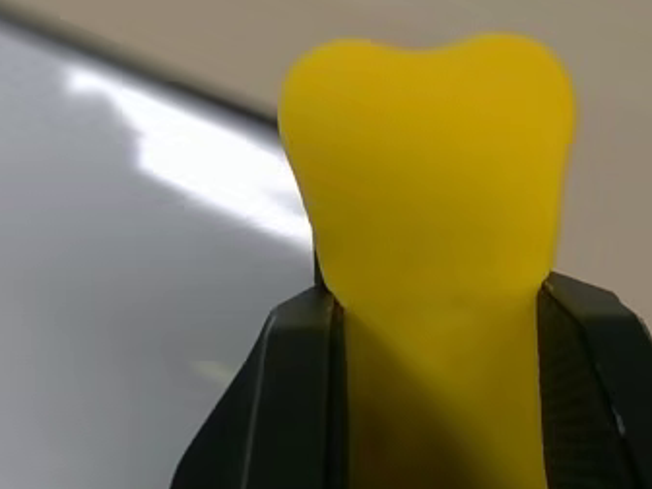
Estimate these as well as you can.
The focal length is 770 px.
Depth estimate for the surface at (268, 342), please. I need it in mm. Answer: 81 millimetres
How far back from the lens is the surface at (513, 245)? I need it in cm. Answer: 9.1 centimetres
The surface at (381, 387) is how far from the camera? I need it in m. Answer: 0.092 metres
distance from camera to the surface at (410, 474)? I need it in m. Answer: 0.093 metres
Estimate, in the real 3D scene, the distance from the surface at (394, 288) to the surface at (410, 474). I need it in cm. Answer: 2.3 centimetres
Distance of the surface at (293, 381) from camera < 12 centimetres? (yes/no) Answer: yes
